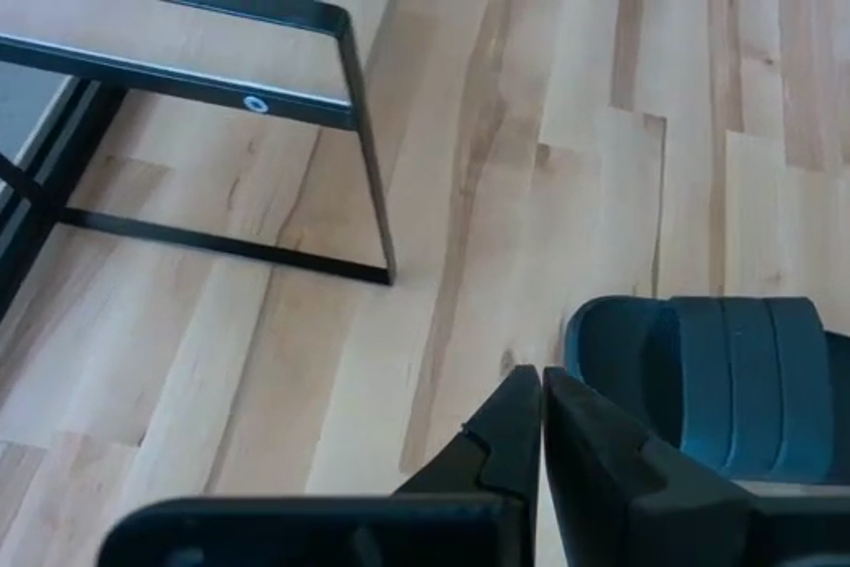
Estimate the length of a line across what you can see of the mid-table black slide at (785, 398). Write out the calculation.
Physical size ≈ 8.9 cm
Endpoints: (782, 482), (789, 298)
Size in pixels = √((789 - 782)² + (482 - 298)²) = 184 px
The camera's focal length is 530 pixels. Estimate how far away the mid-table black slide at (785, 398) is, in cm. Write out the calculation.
Depth = focal length × physical size / size in pixels = 530 × 8.9 / 184 = 25.6 cm
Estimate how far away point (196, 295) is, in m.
0.293
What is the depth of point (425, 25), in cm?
38.3
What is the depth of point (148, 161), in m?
0.322
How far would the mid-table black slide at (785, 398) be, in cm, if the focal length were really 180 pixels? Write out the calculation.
Depth = focal length × physical size / size in pixels = 180 × 8.9 / 184 = 8.7 cm
